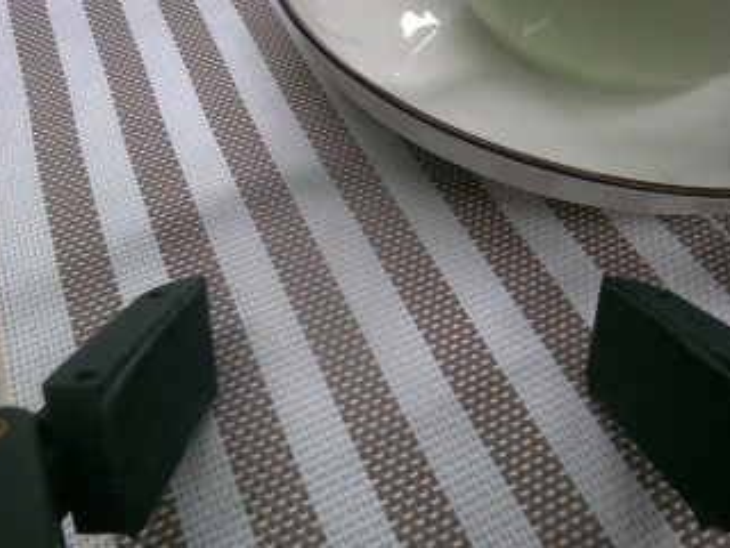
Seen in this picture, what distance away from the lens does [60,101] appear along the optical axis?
0.140m

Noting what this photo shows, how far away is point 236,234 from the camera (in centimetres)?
11.9

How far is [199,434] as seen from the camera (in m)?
0.096

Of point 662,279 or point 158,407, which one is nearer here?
point 158,407

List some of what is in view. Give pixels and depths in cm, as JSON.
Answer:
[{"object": "striped mat", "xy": [327, 343], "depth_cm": 10.6}]

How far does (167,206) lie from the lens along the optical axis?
123mm

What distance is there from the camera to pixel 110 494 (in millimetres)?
60

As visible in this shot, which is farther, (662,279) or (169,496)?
(662,279)

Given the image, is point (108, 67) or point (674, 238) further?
point (108, 67)

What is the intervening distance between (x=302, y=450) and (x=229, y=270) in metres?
0.044

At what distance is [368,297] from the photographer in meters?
0.112

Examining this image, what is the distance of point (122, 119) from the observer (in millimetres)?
137

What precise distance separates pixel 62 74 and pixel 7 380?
0.095 m

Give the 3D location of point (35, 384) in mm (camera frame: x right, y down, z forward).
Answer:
(-68, 23, 99)

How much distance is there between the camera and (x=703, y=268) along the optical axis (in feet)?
0.385

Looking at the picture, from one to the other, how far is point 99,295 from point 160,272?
0.56 inches

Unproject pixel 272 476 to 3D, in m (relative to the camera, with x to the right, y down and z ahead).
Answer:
(-0.018, 0.038, 0.093)

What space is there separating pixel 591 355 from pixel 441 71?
91 mm
